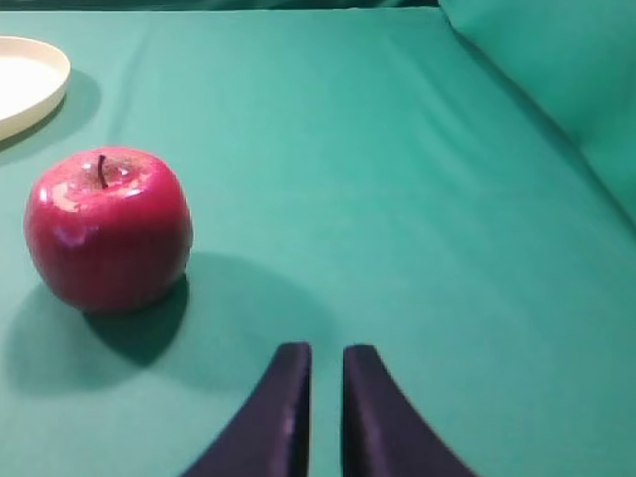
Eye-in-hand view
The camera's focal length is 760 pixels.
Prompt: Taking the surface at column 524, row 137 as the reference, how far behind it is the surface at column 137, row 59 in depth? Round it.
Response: 9 centimeters.

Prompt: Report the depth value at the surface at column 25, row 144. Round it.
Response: 47 centimeters.

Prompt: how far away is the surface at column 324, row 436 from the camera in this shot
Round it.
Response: 28 centimeters.

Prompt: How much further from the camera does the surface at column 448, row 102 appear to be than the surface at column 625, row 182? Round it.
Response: 12 centimeters.

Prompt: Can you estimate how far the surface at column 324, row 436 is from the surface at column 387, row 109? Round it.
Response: 29 centimeters.

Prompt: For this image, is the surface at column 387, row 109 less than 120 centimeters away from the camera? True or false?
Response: True.

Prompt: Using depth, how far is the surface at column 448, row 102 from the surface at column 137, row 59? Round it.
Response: 24 centimeters.

